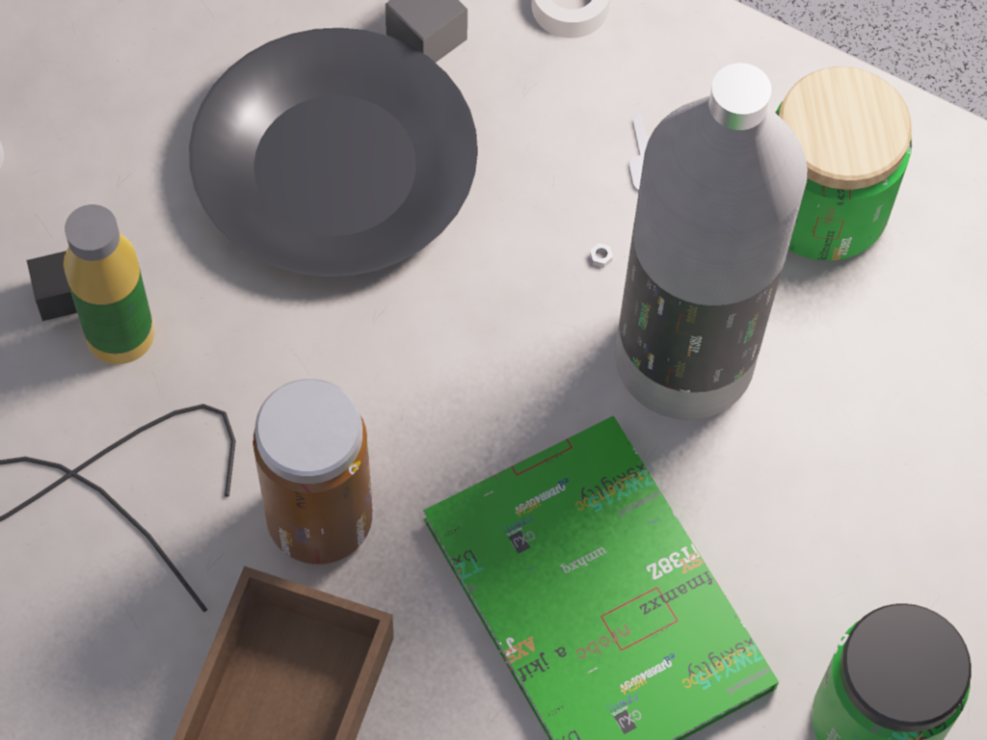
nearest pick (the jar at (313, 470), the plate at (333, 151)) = jar
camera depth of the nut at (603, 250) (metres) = 1.51
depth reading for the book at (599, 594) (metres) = 1.40
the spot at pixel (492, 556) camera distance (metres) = 1.41
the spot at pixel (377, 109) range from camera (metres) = 1.56
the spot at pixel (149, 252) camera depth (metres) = 1.51
